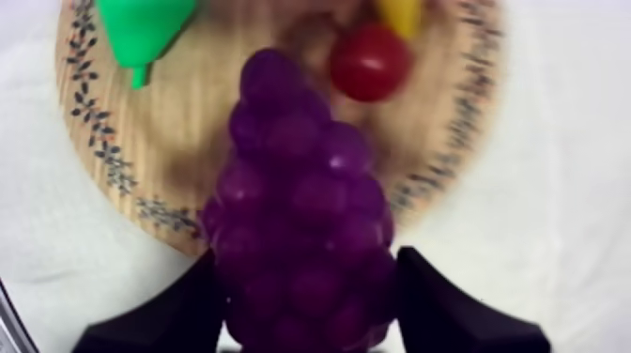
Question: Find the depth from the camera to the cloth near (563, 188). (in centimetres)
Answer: approximately 26 centimetres

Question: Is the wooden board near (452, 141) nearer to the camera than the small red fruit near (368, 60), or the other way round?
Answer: the small red fruit

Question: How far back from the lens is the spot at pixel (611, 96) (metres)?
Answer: approximately 0.25 metres

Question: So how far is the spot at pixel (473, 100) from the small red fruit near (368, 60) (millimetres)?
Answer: approximately 87 millimetres

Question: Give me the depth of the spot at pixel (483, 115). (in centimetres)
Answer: approximately 23 centimetres

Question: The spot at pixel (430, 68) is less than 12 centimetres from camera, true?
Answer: no

